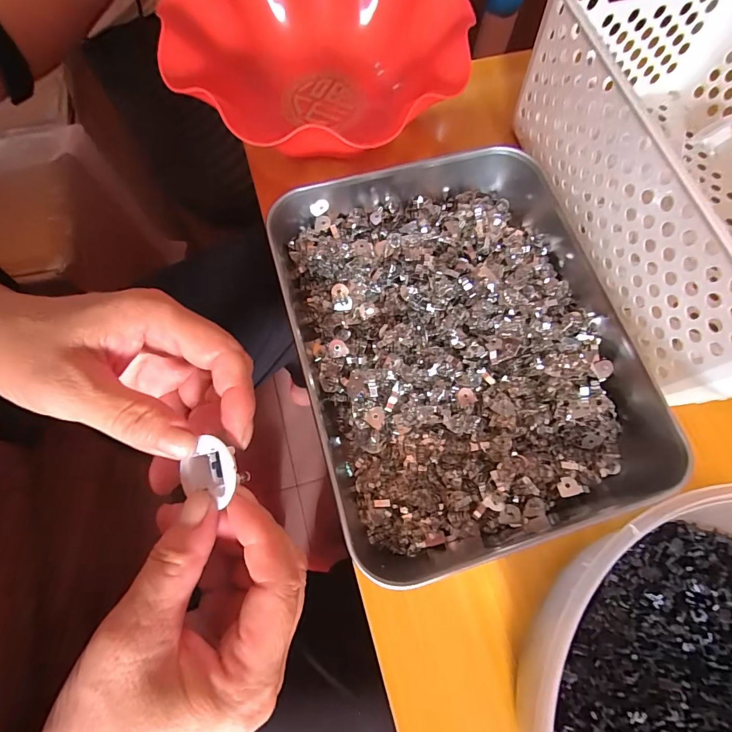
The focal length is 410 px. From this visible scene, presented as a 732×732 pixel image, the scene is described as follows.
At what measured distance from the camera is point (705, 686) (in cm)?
22.0

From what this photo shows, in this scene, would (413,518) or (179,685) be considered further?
(413,518)

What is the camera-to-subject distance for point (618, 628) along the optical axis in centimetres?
22.2

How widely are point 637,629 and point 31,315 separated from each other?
33.3 cm

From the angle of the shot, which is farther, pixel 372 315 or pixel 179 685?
pixel 372 315

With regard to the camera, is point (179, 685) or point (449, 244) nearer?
point (179, 685)

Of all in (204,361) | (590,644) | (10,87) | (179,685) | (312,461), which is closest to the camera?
(179,685)

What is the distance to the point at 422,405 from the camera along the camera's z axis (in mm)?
267

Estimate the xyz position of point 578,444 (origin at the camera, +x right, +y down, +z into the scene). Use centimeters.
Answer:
(13.4, 4.9, 25.8)

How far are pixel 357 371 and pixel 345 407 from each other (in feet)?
0.08

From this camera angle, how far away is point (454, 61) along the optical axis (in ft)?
1.02

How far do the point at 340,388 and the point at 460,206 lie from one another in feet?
0.57

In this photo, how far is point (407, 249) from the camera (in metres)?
0.30

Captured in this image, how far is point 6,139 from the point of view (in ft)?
1.40

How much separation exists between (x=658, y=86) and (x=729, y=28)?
5.3cm

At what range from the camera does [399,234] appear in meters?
0.30

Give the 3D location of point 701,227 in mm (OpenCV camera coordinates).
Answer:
(169, -70, 206)

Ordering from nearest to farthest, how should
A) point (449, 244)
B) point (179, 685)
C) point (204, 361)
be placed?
point (179, 685) < point (204, 361) < point (449, 244)

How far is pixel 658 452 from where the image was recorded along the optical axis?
0.800 ft

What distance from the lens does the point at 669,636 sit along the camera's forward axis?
22.5cm

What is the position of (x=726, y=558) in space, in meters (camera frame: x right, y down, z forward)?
(0.210, 0.112, 0.238)

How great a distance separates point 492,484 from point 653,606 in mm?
105

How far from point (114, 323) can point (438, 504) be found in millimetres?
195
